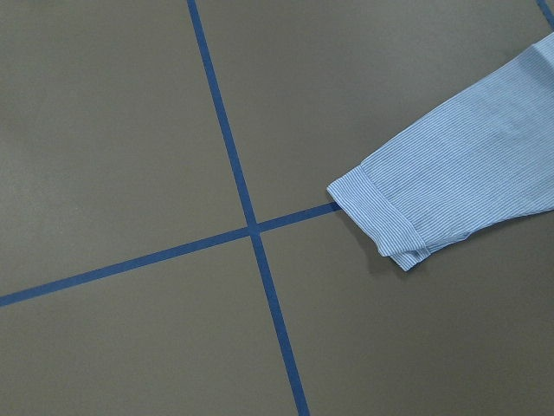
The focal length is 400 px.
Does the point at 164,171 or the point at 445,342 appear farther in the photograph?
the point at 164,171

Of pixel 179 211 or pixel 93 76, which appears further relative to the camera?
pixel 93 76

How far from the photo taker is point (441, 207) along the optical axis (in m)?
0.402

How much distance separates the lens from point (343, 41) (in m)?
0.461

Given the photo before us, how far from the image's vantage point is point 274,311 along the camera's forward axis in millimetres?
386

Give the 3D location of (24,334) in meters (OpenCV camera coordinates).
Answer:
(-0.243, 0.119, 0.386)

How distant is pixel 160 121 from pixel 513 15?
1.386 feet

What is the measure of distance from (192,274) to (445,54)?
36.7 cm

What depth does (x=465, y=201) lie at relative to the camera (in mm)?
404

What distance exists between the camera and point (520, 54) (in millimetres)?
440

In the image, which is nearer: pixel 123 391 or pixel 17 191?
pixel 123 391

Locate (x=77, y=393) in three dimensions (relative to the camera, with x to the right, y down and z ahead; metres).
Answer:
(-0.185, 0.169, 0.371)

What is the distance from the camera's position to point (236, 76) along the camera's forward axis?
1.488ft

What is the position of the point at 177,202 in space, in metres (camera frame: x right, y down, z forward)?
(-0.103, -0.008, 0.417)

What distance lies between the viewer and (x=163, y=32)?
47.2cm

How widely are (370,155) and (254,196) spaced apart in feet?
0.419

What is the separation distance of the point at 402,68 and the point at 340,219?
18.8cm

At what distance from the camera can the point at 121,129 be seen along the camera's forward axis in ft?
1.444

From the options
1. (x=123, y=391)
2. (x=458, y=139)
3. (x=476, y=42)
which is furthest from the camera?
(x=476, y=42)

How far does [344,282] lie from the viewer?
1.281ft

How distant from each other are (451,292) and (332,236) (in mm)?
124

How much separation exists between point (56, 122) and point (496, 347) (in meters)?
0.504

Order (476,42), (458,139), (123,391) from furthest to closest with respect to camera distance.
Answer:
(476,42), (458,139), (123,391)
